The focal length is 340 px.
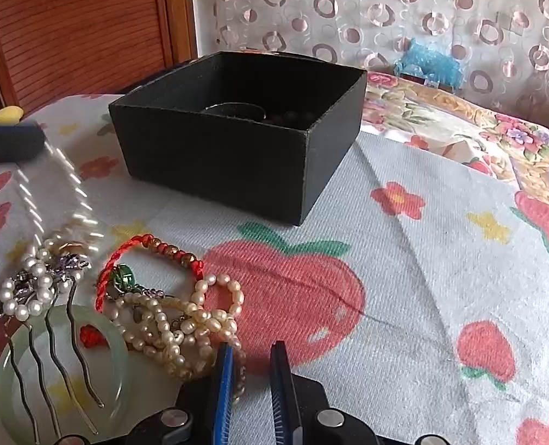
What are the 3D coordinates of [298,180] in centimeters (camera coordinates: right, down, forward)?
(1.1, -2.0, 15.7)

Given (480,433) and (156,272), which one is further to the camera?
(156,272)

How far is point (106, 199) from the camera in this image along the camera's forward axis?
0.200 meters

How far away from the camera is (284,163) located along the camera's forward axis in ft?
0.505

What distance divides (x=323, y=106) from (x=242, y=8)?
81.09 inches

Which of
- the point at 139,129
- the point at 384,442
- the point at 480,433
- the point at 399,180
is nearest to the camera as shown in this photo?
the point at 384,442

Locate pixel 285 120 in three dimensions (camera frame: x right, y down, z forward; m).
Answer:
(0.009, -0.080, 0.252)

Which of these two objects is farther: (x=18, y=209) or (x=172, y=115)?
(x=18, y=209)

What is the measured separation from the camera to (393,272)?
6.17 inches

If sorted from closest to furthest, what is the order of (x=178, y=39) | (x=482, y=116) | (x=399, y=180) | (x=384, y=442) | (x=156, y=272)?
(x=384, y=442)
(x=156, y=272)
(x=399, y=180)
(x=482, y=116)
(x=178, y=39)

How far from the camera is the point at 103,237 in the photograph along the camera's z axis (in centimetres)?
17.3

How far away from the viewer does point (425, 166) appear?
0.232m

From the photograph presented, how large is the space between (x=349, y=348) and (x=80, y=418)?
11.4 cm

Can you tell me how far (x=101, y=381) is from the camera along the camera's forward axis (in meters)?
0.111

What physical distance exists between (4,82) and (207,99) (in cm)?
77.6

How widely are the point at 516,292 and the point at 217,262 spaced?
0.164 meters

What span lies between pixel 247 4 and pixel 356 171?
6.883ft

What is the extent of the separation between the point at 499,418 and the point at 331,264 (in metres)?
0.109

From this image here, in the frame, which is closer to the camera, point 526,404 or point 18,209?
point 526,404

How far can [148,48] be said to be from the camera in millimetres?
1088

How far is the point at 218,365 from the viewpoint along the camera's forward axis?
3.82 inches

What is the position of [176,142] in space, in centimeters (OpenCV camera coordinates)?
(-5.2, -4.5, 17.5)

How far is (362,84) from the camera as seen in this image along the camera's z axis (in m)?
0.208
